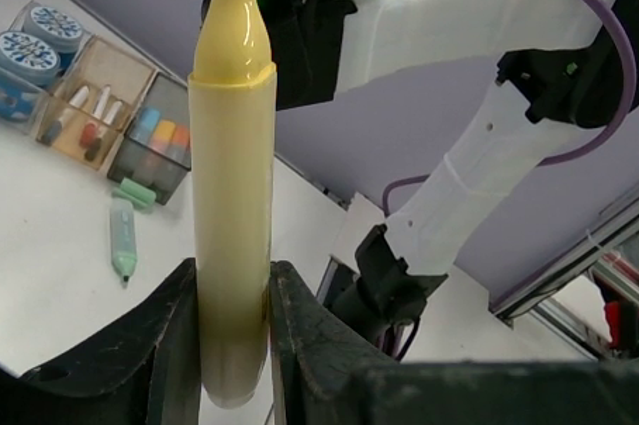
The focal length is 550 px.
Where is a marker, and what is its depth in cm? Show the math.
Pixel: (234, 73)
Edge pixels: (193, 163), (272, 163)
Size in pixels = 272 - 193 = 79 px
True size ≈ 1.5 cm
Distance from the camera = focal length * true size / size in pixels = 550 * 1.5 / 79 = 10.4 cm
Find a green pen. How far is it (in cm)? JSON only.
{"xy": [124, 258], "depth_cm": 52.6}
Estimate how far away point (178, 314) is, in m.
0.103
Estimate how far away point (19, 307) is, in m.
0.444
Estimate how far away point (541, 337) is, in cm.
88.8
